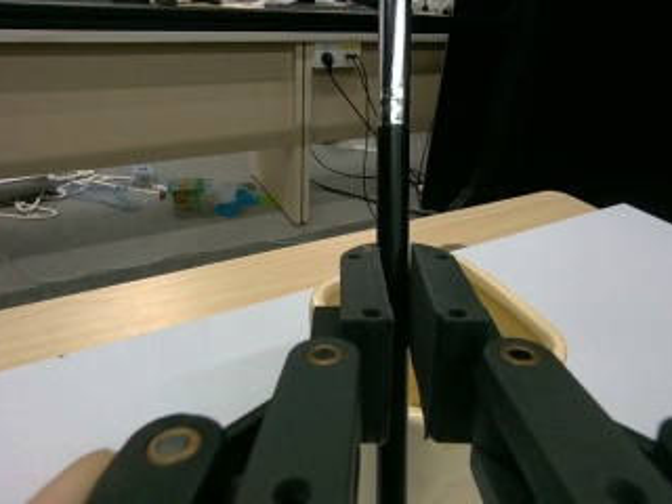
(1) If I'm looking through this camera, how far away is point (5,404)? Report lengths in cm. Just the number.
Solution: 26.3
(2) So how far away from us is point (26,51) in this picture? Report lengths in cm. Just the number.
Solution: 115.7
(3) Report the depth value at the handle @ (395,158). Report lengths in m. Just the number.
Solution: 0.094
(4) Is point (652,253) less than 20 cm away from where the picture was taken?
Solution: No.
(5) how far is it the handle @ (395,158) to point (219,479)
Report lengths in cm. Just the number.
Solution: 6.6
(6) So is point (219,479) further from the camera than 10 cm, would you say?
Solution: No.
